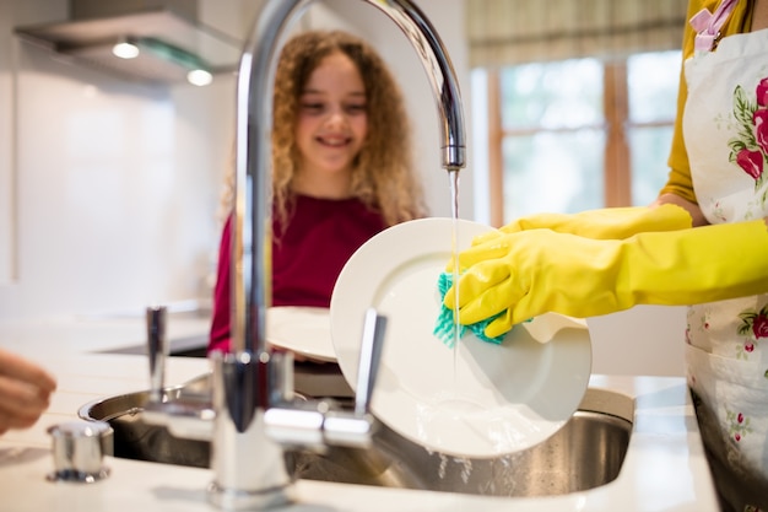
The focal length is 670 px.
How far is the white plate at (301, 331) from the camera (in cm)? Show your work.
Edge pixels: (266, 334), (331, 334)
Actual span ≈ 10.0 cm
Span in pixels = 331 - 266 = 65 px
Distance = focal length * actual span / span in pixels = 670 * 10.0 / 65 = 103.1 cm
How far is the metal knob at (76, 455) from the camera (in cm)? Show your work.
Edge pixels: (51, 451), (112, 451)
Actual span ≈ 4.4 cm
Span in pixels = 112 - 51 = 61 px
Distance = focal length * actual span / span in pixels = 670 * 4.4 / 61 = 48.3 cm
